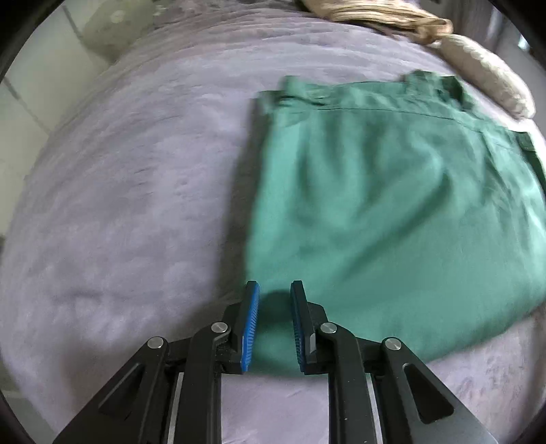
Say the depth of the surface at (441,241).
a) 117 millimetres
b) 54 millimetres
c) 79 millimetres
a)
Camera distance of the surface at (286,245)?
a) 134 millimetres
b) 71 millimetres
a)
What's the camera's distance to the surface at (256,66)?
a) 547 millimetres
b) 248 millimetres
b)
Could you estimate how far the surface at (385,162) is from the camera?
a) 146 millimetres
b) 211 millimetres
a)
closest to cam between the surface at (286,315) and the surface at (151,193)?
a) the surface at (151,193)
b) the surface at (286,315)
b)
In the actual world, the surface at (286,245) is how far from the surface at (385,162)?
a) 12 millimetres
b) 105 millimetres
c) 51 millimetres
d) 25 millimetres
b)
